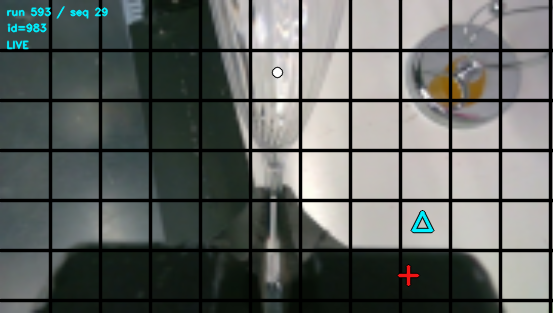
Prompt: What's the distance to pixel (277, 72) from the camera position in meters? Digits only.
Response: 0.098

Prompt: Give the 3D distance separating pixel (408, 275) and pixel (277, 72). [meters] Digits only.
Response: 0.081

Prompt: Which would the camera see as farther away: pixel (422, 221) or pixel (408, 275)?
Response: pixel (422, 221)

